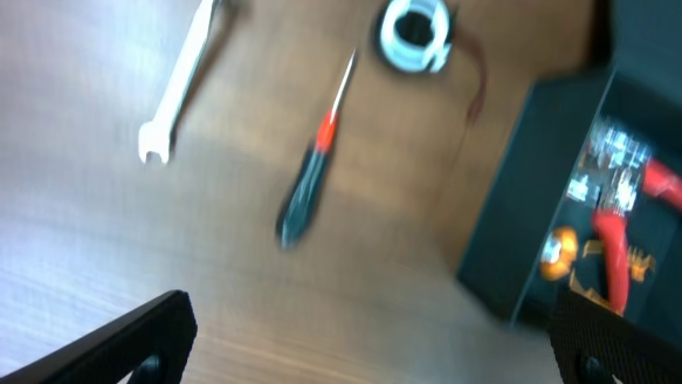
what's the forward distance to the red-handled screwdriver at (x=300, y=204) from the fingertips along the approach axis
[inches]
6.4 in

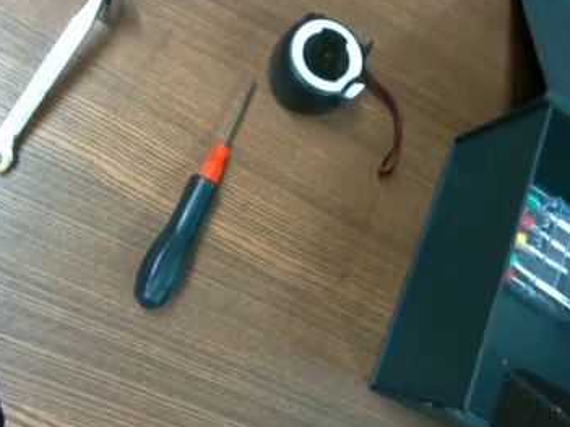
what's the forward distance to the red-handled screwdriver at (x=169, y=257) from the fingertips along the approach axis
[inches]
6.7 in

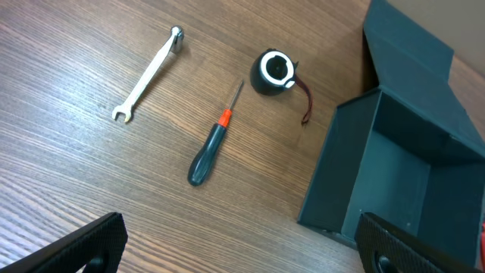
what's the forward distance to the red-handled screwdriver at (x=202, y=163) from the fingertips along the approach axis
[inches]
6.5 in

